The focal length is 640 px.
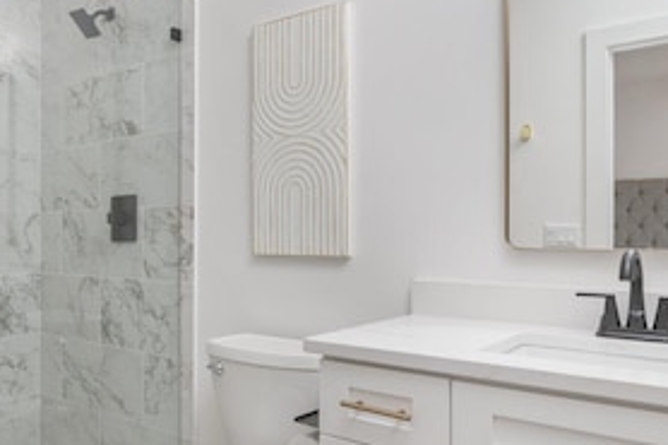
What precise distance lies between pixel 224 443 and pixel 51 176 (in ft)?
3.86

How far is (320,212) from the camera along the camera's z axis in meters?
2.03

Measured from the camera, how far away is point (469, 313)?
175 cm

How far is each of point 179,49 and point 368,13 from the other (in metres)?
0.81

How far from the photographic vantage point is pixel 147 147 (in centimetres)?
237

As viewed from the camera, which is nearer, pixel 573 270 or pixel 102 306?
pixel 573 270

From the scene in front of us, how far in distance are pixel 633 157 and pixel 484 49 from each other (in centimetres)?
46

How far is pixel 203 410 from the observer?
7.65ft

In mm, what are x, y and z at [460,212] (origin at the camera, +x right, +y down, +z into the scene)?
(326, -22, 1810)

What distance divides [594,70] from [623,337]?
2.08 feet

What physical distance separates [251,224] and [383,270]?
1.77 feet

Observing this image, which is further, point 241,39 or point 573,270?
point 241,39

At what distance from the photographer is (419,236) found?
6.15 ft

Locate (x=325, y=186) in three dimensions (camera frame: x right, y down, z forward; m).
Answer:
(-0.04, -0.11, 2.02)

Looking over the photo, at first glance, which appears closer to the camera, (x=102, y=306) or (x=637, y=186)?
(x=637, y=186)

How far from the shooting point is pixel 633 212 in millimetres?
1598

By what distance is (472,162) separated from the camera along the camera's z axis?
5.89ft

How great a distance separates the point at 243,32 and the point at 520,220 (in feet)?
3.83

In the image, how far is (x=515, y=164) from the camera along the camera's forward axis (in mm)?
1721

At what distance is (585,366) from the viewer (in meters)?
1.19

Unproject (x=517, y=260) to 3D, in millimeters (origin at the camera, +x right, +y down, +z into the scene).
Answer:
(453, 103, 1719)
